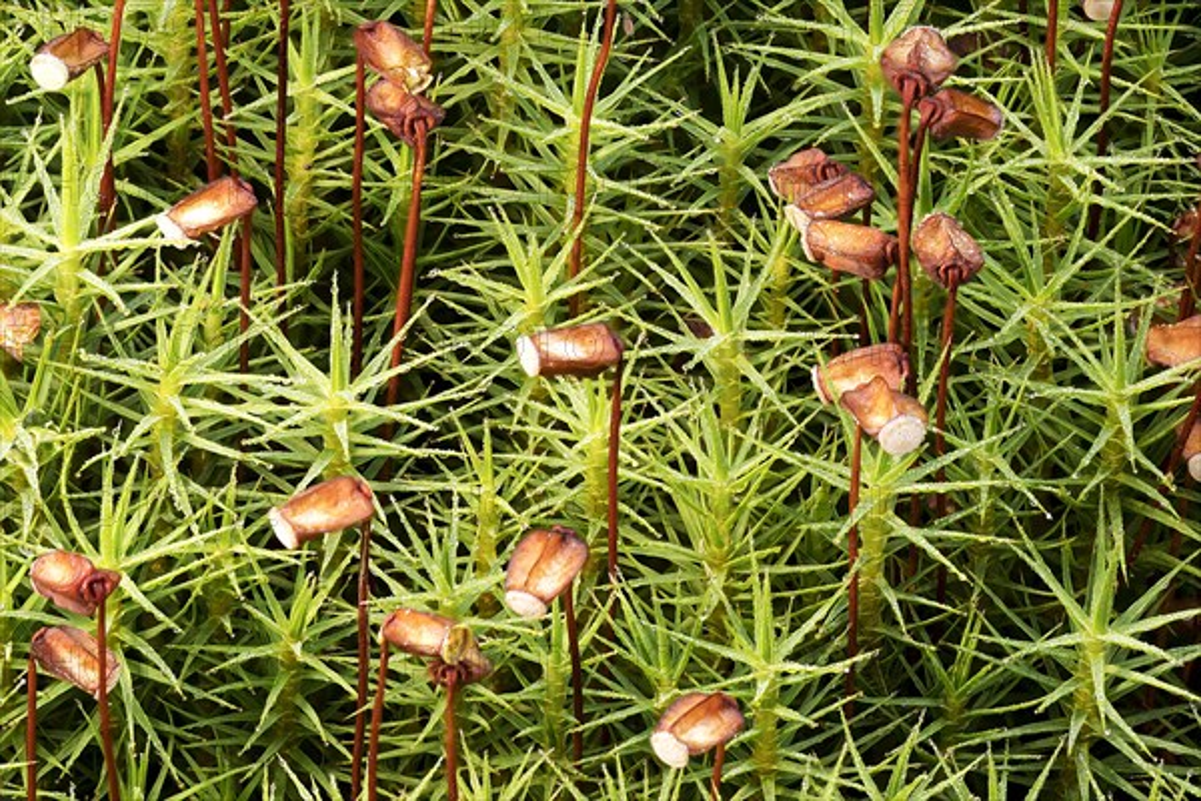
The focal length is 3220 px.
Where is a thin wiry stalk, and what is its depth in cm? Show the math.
Pixel: (359, 211)
Edges: (355, 375), (359, 59)
Span in the image = √((359 − 355)² + (375 − 59)²) = 316 px
True span ≈ 1.6 cm
Distance from the camera = focal length × true span ÷ span in the image = 3220 × 1.6 ÷ 316 = 16.3 cm
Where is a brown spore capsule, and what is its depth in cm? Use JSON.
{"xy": [569, 351], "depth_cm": 15.1}
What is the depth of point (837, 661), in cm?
16.1
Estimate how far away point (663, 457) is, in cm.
16.1
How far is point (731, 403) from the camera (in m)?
0.164
